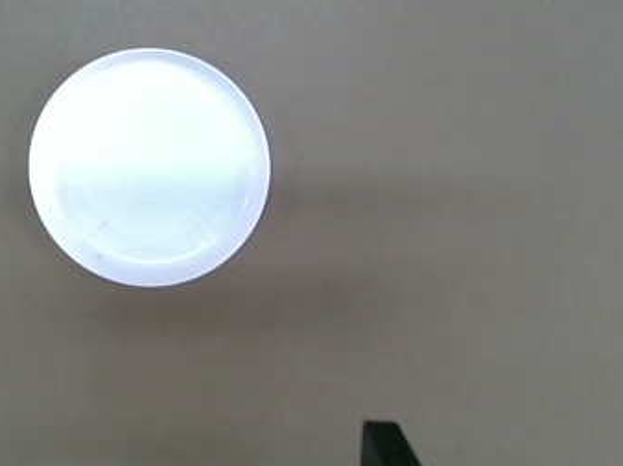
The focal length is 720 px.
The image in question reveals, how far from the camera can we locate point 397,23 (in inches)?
21.91

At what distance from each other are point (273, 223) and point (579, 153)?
0.828ft

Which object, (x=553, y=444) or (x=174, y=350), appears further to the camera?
(x=553, y=444)

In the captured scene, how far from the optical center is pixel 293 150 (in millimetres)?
566

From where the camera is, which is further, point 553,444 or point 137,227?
point 553,444

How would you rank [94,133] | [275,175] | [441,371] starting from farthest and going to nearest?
[441,371]
[275,175]
[94,133]

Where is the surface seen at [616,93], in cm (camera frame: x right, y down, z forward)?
(24.0, -11.3, 59.8)

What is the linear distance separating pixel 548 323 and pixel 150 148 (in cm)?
36.1

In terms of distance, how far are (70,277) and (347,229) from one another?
0.227m

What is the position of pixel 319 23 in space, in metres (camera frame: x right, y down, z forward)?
(0.006, -0.162, 0.546)

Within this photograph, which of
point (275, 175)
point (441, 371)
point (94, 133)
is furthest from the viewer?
point (441, 371)

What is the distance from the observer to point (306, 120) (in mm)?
562

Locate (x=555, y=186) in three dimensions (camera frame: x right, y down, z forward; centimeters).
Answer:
(19.5, -3.9, 60.9)

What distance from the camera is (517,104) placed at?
1.927 feet

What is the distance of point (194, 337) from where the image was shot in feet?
1.930

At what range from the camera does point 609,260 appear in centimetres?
63.1

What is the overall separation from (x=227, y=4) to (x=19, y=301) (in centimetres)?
29.0

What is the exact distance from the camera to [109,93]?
1.719 ft

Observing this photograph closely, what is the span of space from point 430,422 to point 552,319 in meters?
0.133

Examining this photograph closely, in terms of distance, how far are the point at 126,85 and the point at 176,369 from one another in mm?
237

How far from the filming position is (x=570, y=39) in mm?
582

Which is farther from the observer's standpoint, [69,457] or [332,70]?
[69,457]

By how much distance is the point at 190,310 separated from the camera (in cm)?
58.2
